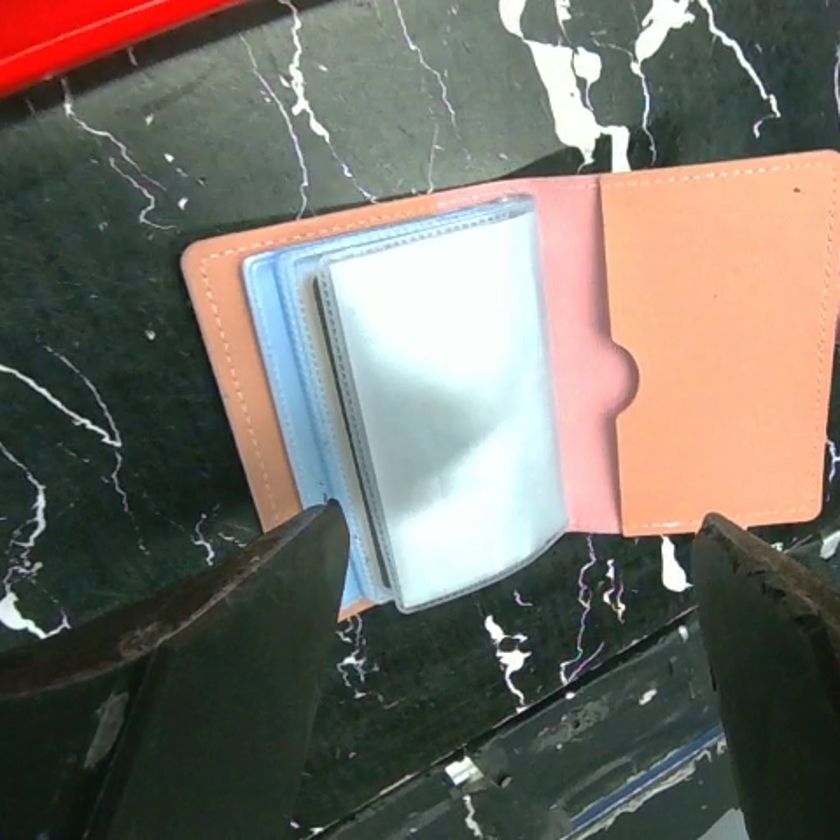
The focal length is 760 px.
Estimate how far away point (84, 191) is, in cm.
15.0
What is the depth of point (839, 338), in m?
0.223
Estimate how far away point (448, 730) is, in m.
0.246
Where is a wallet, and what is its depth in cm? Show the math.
Position in the image: (520, 357)
Opposite edges: (235, 439), (836, 313)
Span in pixels = √((836 − 235)² + (439 − 313)²) = 614 px
Actual span ≈ 15.1 cm
Depth = focal length × actual span ÷ span in pixels = 760 × 15.1 ÷ 614 = 18.7 cm
